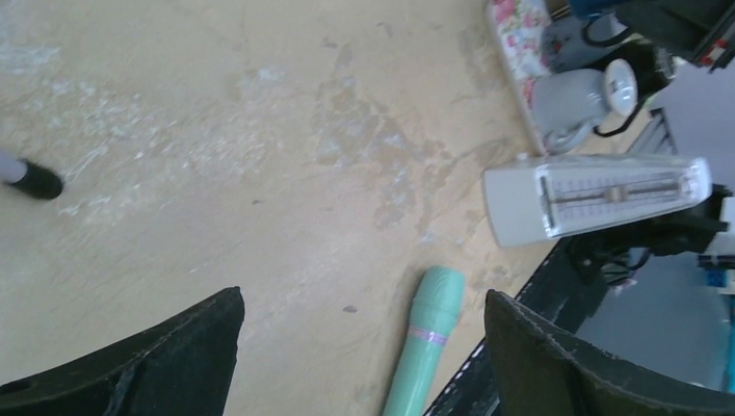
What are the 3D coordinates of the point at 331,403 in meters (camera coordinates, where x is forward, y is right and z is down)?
(0.379, -0.031, 0.168)

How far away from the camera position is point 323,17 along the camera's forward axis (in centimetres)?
40.4

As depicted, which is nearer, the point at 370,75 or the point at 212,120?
the point at 212,120

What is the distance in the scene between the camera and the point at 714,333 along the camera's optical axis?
850mm

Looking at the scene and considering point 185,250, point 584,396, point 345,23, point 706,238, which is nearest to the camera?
point 584,396

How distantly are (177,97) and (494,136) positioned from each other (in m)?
0.35

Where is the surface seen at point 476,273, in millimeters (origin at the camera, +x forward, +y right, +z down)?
(491, 122, 73)

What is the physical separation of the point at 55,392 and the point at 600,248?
63.6 cm

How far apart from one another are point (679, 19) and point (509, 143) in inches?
8.45

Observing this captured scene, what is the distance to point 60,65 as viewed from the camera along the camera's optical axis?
29.2cm

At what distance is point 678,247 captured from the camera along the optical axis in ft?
1.73

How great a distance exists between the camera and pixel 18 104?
0.913 feet

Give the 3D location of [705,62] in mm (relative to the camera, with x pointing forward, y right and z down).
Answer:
(349, 273, -117)

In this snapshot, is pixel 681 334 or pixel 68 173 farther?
pixel 681 334

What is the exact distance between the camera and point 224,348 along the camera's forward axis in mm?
129

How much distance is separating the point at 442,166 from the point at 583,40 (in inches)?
10.11

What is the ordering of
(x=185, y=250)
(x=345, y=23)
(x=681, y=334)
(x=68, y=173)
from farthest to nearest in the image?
1. (x=681, y=334)
2. (x=345, y=23)
3. (x=185, y=250)
4. (x=68, y=173)

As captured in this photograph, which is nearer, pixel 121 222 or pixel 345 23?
pixel 121 222

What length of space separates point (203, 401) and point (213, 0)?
323mm

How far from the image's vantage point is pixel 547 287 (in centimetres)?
55.6

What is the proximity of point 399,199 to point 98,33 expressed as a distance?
0.27m

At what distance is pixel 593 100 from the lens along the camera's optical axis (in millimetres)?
506

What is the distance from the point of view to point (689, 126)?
75.9cm
